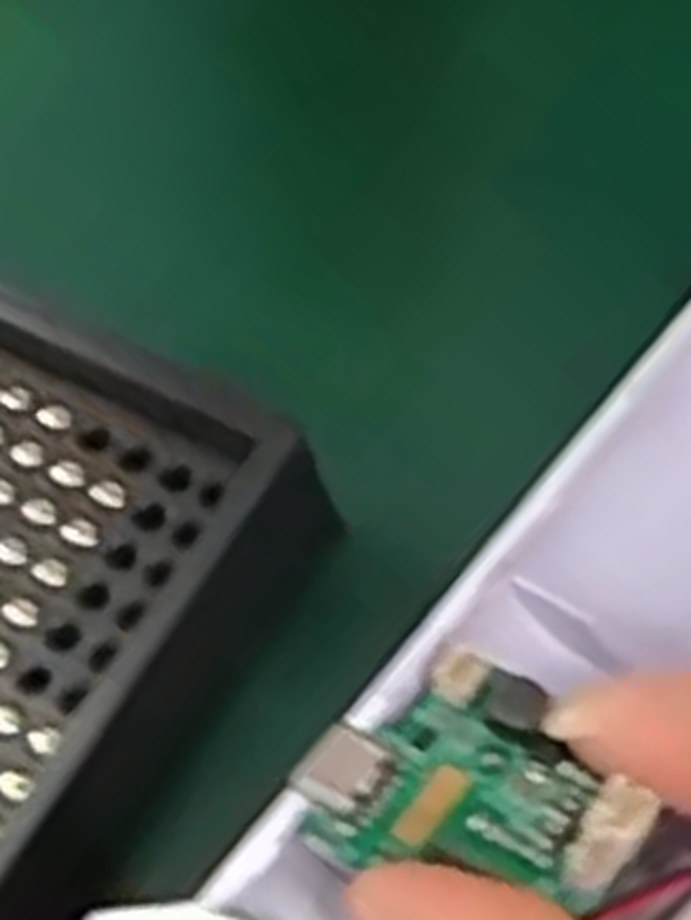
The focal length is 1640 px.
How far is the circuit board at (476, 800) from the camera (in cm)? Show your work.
Edge pixels: (339, 722), (607, 905)
Real size ≈ 3.3 cm
Apparent size = √((607 - 339)² + (905 - 722)²) = 325 px
Distance from the camera = focal length · real size / apparent size = 1640 · 3.3 / 325 = 16.7 cm
